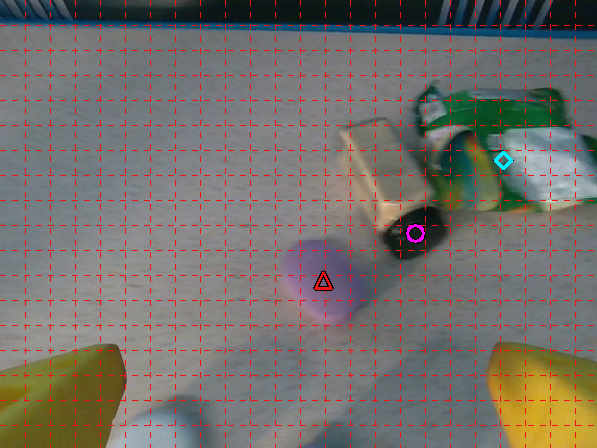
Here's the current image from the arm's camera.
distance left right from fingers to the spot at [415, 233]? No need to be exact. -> 7 cm right.
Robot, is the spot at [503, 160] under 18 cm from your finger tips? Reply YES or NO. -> NO.
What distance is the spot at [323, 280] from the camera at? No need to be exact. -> About 23 cm.
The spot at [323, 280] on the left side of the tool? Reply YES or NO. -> NO.
